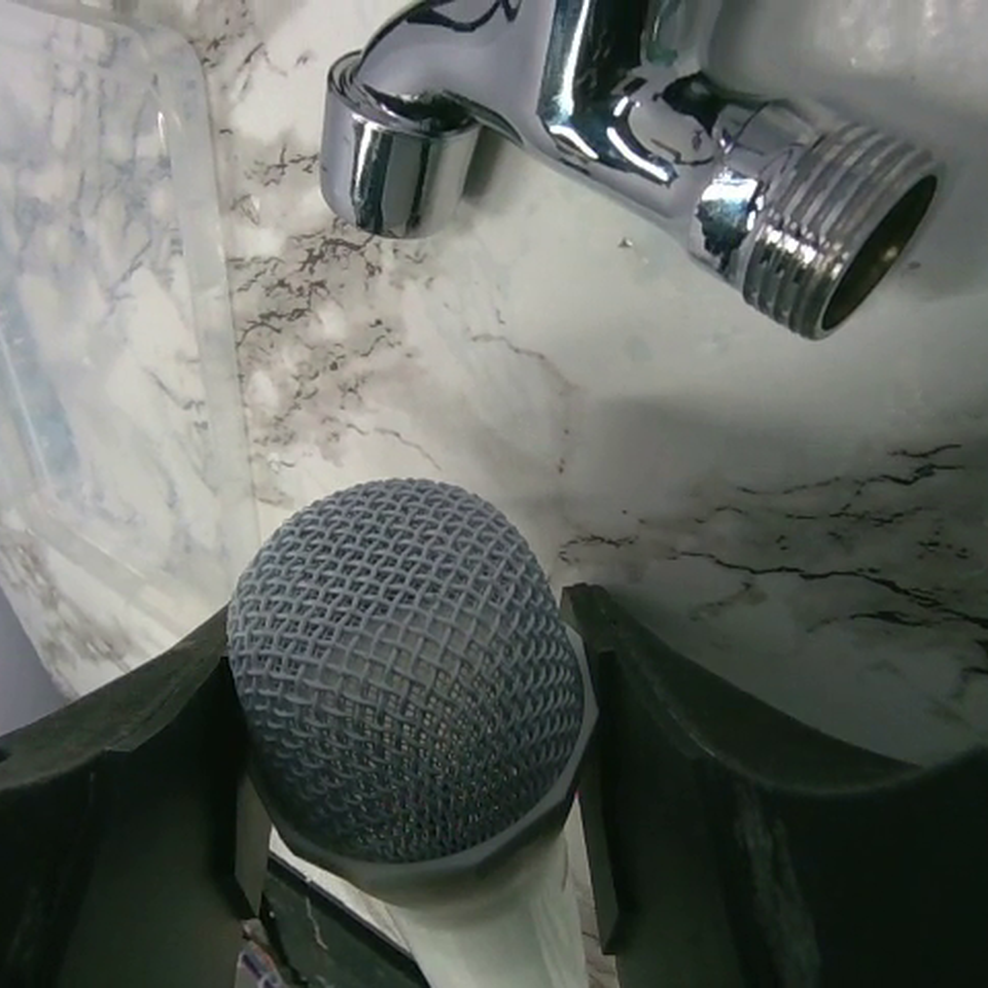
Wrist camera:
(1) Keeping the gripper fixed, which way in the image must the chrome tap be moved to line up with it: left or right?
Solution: Left
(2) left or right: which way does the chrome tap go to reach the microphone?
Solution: Left
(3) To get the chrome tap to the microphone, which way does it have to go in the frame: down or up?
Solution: Down
